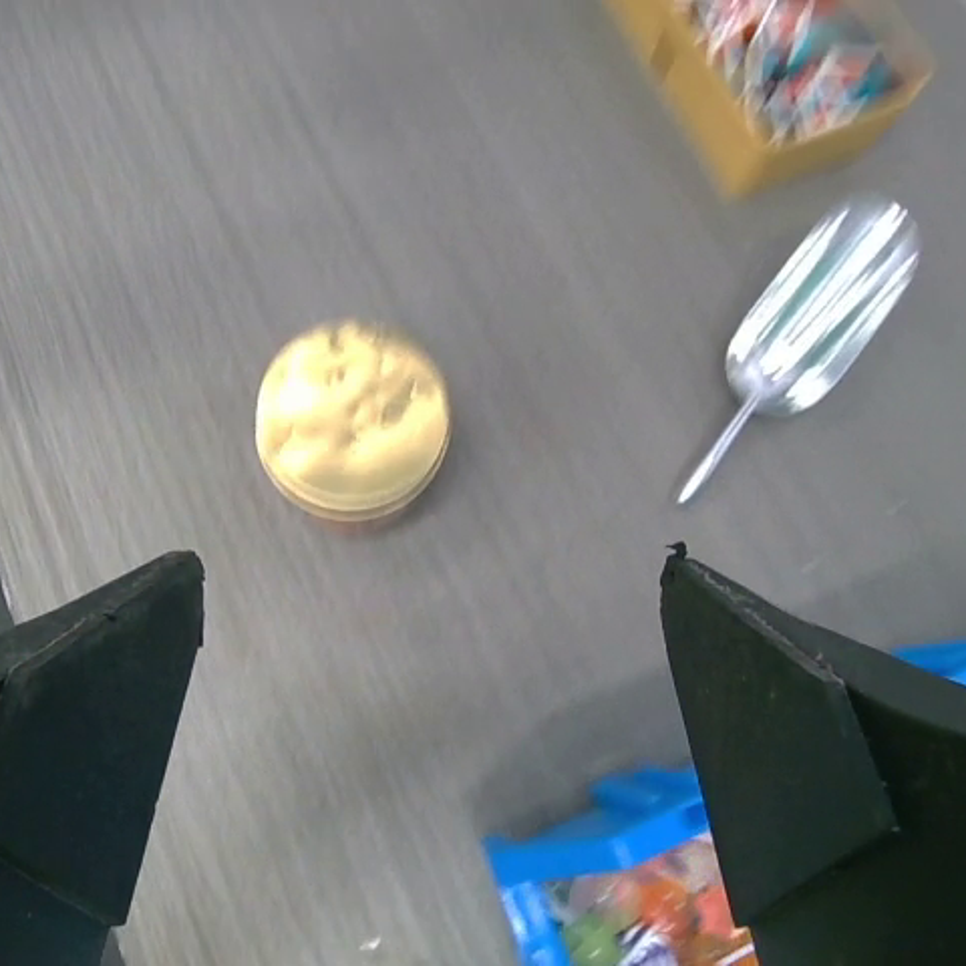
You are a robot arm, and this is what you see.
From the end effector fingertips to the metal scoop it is 33.1 centimetres.
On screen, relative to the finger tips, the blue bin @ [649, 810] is lower.
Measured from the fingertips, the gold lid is 19.7 centimetres away.
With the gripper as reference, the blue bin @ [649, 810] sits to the right.
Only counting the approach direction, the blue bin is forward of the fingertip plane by 0.6 centimetres.
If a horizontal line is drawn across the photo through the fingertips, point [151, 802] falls below it.
